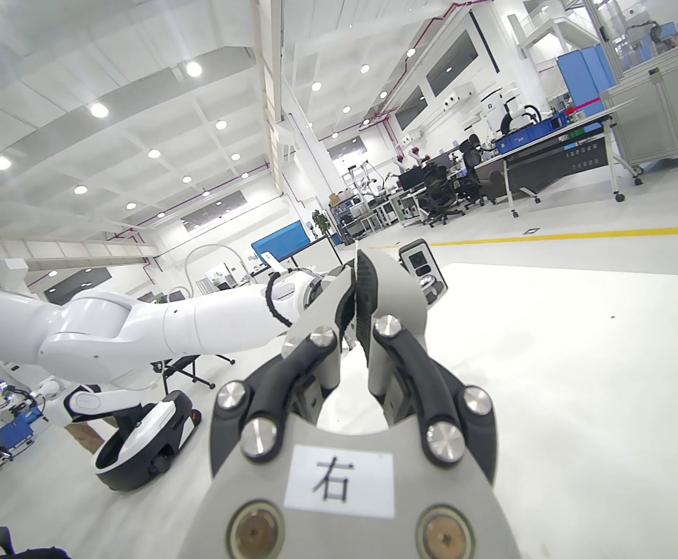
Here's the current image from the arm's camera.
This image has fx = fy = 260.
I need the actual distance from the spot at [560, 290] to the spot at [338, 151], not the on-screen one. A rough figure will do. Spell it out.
twenty-four feet

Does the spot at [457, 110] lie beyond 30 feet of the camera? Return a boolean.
false

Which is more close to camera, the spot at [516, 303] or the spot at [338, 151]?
the spot at [516, 303]

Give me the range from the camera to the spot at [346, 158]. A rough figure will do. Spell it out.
twenty-three feet

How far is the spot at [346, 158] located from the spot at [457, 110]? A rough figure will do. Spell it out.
ten feet

